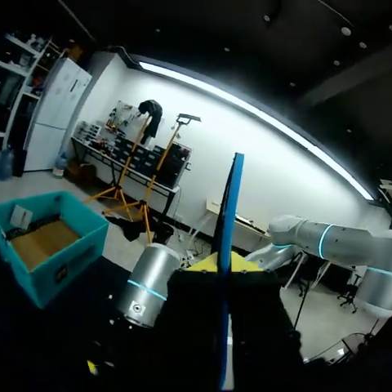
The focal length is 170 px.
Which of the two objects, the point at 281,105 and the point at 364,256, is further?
the point at 281,105

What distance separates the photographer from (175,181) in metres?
2.617

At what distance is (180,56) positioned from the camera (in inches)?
91.17

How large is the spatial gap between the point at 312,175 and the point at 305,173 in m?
0.175

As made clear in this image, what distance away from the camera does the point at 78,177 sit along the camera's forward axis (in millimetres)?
2673

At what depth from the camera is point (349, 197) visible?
288.9cm

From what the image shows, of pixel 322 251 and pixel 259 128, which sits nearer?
pixel 322 251

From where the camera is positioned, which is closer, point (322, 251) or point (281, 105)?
point (322, 251)

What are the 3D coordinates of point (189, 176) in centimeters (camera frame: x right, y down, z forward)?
(-12.2, -33.1, 297.3)

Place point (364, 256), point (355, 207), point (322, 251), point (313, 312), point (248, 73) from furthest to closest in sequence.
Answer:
point (355, 207) → point (248, 73) → point (313, 312) → point (322, 251) → point (364, 256)

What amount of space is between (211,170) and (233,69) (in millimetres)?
1856

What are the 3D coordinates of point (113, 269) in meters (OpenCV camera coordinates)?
(-0.331, 0.279, 0.571)

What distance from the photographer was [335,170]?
2735mm

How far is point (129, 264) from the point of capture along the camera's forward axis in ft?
5.594

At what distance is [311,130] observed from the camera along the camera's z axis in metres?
2.437

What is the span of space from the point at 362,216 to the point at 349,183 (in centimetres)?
116.5

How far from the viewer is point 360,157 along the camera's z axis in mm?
2409

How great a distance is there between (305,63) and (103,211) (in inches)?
146.11

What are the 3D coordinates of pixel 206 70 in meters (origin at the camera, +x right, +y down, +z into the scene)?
(0.088, -2.118, 2.357)

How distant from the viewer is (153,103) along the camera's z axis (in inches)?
82.64

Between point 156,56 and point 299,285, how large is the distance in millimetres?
5041

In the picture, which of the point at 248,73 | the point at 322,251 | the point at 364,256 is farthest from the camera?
the point at 248,73

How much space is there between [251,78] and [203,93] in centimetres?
90.9
